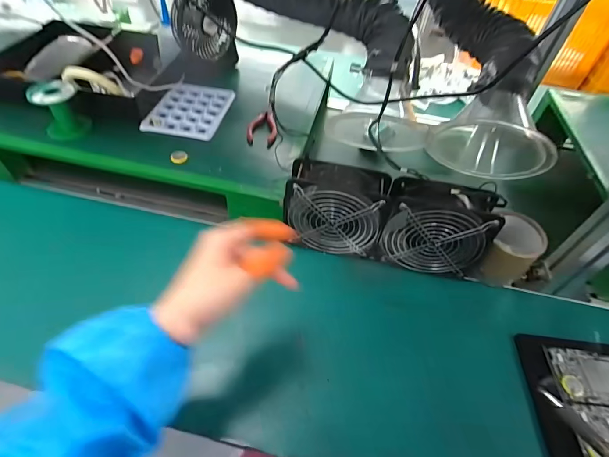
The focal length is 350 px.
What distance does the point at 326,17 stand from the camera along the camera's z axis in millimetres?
604

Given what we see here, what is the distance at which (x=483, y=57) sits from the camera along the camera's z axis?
525mm

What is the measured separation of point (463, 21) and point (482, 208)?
0.309 meters

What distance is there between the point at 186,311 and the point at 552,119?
2.711 feet

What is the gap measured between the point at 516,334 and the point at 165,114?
2.181ft

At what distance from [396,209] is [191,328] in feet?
1.010

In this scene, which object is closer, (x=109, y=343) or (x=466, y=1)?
(x=109, y=343)

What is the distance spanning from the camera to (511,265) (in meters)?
0.516

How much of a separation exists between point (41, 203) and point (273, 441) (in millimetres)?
684

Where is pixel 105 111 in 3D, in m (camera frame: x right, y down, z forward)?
(-0.335, -0.199, 0.573)

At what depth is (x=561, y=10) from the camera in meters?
0.607

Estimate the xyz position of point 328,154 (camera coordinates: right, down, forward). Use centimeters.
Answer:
(5.6, -17.2, 79.2)

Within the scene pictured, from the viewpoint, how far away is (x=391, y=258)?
0.554m

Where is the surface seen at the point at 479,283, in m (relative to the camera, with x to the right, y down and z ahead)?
(0.275, 0.085, 0.556)

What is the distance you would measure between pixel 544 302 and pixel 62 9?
1290 mm

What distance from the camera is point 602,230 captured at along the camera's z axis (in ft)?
1.378

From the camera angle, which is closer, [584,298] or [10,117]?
[584,298]

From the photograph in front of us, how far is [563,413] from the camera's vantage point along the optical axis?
29.8 centimetres

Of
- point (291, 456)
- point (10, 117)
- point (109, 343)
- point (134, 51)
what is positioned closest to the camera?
point (109, 343)

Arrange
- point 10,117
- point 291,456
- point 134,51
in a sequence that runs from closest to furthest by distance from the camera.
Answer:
point 291,456 < point 10,117 < point 134,51

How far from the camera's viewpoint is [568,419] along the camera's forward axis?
0.295 m

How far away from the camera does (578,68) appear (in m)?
1.359

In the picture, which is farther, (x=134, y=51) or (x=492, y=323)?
(x=134, y=51)
